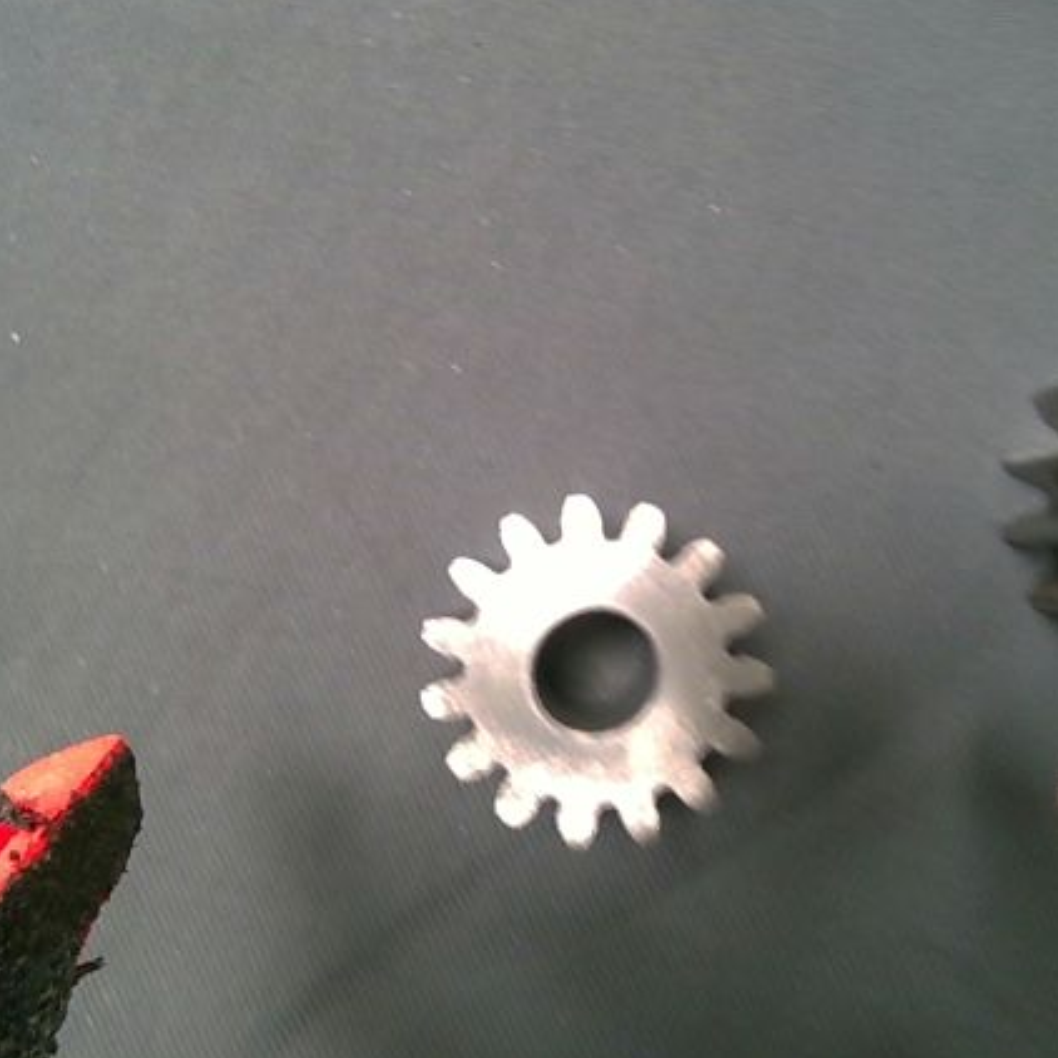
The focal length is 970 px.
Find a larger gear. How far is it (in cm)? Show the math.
Location: (570, 577)
Edges: (591, 841), (602, 526)
Size in the image = √((602 − 591)² + (841 − 526)²) = 315 px
True size ≈ 3.9 cm
Depth = focal length × true size / size in the image = 970 × 3.9 / 315 = 12.0 cm
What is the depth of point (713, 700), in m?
0.118
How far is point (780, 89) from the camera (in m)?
0.144
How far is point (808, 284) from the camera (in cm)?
14.4
